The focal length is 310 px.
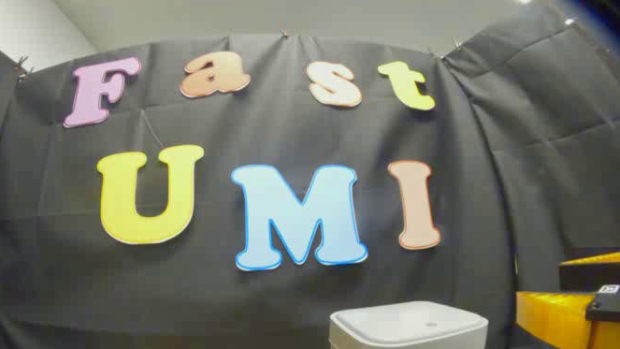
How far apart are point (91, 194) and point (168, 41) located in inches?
31.35

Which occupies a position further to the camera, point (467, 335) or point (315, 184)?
point (315, 184)

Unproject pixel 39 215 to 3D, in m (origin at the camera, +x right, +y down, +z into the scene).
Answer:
(-0.889, 0.094, 0.696)

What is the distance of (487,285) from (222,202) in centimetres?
102.8

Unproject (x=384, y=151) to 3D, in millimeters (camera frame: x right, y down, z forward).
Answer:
(271, -105, 1063)

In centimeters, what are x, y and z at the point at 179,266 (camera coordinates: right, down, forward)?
(-36.5, 28.6, 74.2)

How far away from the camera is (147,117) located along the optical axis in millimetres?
917

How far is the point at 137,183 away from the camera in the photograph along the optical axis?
0.822 m

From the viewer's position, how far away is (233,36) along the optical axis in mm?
1147

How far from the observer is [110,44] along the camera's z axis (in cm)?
153.1

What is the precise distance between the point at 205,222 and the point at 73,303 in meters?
0.528

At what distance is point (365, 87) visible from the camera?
3.827 feet

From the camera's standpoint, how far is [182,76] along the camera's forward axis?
1016 millimetres

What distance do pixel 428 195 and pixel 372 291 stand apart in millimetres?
448

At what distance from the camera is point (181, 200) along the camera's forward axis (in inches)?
32.65

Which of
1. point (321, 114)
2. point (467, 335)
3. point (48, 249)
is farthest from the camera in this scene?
point (321, 114)

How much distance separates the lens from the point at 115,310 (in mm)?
645

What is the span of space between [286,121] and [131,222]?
2.065 ft

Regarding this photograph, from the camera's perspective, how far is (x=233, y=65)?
42.72 inches

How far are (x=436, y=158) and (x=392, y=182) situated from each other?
0.896 ft

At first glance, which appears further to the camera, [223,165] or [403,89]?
[403,89]

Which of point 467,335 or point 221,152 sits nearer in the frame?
point 467,335

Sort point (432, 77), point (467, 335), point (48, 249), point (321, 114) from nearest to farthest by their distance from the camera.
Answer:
point (467, 335) < point (48, 249) < point (321, 114) < point (432, 77)
